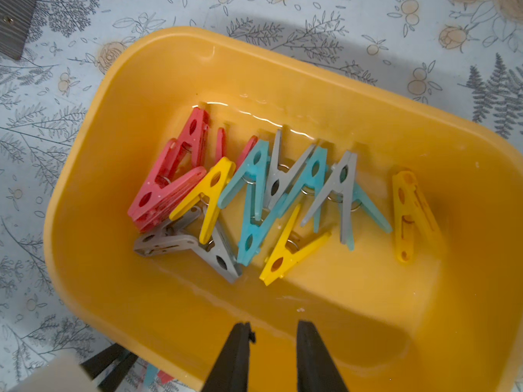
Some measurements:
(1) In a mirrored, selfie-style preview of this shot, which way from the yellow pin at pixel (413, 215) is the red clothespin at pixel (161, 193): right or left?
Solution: right
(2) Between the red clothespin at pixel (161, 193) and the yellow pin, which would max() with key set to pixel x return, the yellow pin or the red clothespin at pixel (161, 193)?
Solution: the yellow pin
